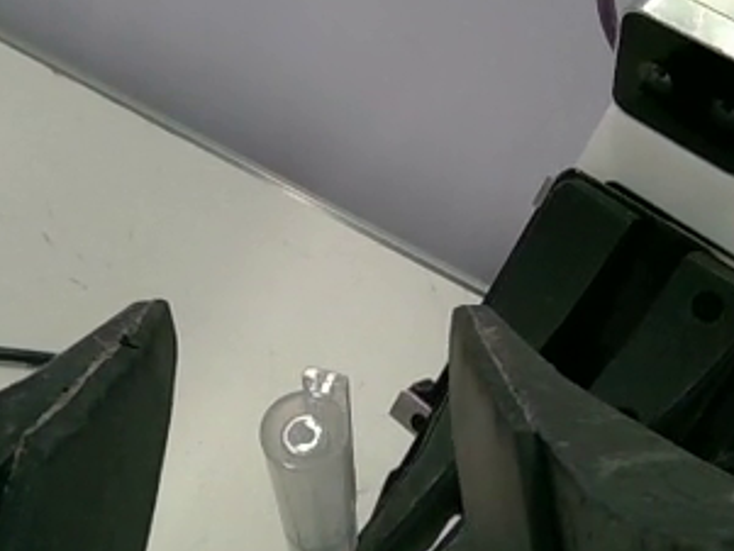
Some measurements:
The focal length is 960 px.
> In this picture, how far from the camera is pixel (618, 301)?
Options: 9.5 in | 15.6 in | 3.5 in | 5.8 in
9.5 in
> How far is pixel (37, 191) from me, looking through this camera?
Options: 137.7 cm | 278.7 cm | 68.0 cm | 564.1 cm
68.0 cm
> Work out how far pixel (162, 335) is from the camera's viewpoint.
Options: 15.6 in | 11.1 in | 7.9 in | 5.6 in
5.6 in
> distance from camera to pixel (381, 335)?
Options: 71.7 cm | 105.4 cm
71.7 cm
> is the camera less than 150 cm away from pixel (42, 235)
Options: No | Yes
Yes
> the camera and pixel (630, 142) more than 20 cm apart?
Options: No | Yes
Yes
